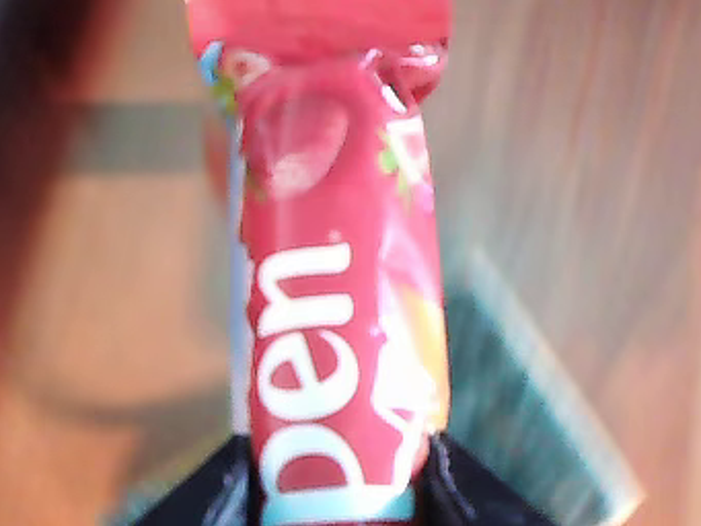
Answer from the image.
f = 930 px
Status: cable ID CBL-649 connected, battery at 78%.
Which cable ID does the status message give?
The cable ID is CBL-649.
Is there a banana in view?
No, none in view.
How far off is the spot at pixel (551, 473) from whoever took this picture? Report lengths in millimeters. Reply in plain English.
226 mm, roughly.
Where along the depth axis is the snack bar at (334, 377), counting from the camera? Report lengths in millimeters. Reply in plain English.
The camera is 119 mm from the snack bar at (334, 377).
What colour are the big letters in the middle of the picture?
The big letters are white.
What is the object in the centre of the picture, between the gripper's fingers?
A wrapped candy or snack pack
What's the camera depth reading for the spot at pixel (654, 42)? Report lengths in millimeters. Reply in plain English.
Estimated at 257 mm.
